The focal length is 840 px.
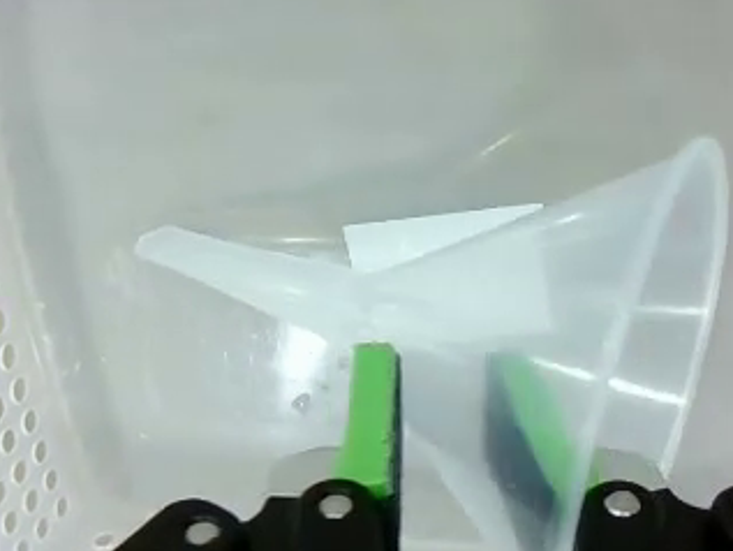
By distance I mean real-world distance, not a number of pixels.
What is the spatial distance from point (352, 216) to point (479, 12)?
0.199 ft

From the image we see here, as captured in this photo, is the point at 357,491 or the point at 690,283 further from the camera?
the point at 690,283

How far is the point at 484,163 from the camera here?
0.194 meters

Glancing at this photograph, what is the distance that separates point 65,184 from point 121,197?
0.74 inches

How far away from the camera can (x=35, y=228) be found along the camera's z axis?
0.781 feet

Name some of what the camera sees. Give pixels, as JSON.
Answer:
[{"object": "clear funnel", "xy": [609, 309]}]

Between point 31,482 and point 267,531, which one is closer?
point 267,531

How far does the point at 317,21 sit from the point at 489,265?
2.81 inches

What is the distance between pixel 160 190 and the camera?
0.221 meters

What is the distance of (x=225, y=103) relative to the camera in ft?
0.671

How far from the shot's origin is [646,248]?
18.5cm

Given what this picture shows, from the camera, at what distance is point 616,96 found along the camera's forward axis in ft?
0.588

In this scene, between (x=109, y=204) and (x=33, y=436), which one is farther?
(x=33, y=436)

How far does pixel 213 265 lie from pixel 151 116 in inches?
1.71

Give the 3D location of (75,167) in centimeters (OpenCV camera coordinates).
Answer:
(-8.3, -2.9, 22.5)

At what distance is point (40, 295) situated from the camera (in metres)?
0.249

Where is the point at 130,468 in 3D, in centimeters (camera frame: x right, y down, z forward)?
(-8.0, 6.6, 27.1)

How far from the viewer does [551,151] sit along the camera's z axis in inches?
7.43
